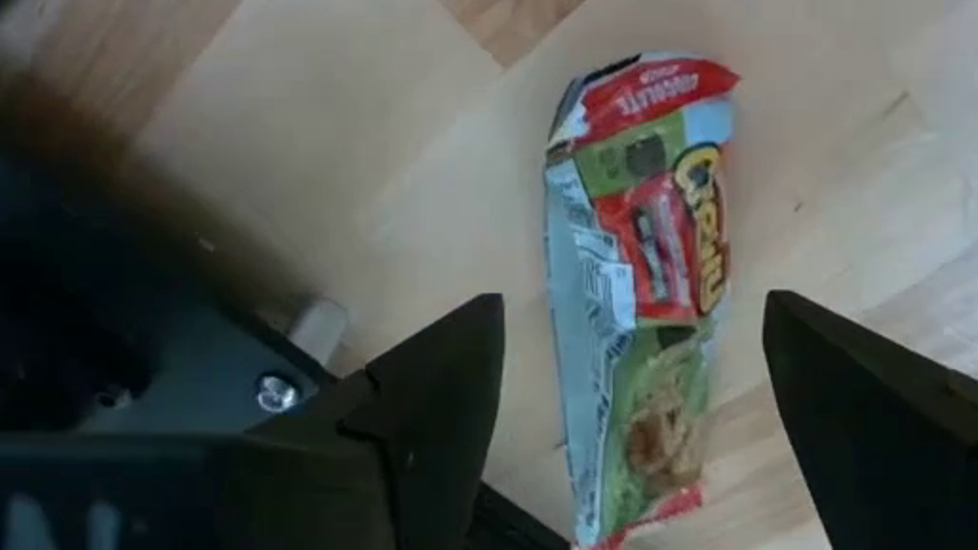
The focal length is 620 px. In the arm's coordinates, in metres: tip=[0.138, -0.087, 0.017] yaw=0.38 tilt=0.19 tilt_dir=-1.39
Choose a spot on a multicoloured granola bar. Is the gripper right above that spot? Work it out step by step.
Multicoloured granola bar: at (640, 290)
Where the gripper would land: (637, 290)
Error right in the image ≈ 0.000 m
Error up in the image ≈ 0.000 m
Image right, in the arm's axes = (cos(yaw), sin(yaw)) = (cos(0.38), sin(0.38)) = (0.929, 0.371)
Image up, in the arm's axes = (-sin(yaw), cos(yaw)) = (-0.371, 0.929)
Move = error right × image right + error up × image up = 0.000 × (0.929, 0.371) + 0.000 × (-0.371, 0.929) = (0.000, 0.000) m
New position = tip + move = (0.138, -0.087) + (0.000, 0.000) = (0.138, -0.087) m
Distance to move = √(0.000² + 0.000²) = 0.000 m
Lined up (within 0.02 m)? 0.000 < 0.02, so yes
